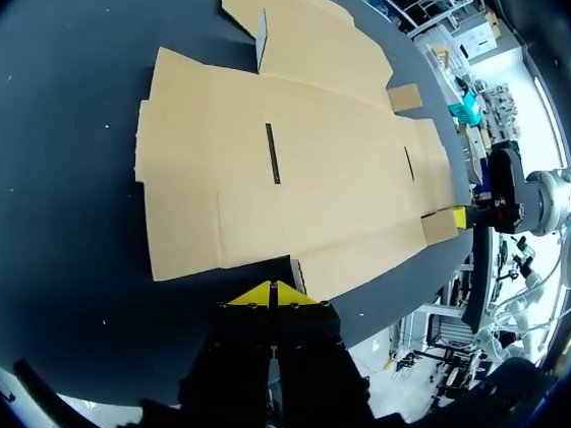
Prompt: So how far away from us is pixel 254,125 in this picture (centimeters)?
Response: I'd say 13.3 cm.

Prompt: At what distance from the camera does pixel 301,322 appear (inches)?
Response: That's 2.8 in.

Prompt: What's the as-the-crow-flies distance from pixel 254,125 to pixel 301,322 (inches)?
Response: Approximately 4.7 in.

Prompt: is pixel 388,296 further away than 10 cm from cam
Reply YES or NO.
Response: YES

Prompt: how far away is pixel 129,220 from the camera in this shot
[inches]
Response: 3.6 in from the camera.

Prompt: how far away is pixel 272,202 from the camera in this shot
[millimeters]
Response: I'd say 133 mm.

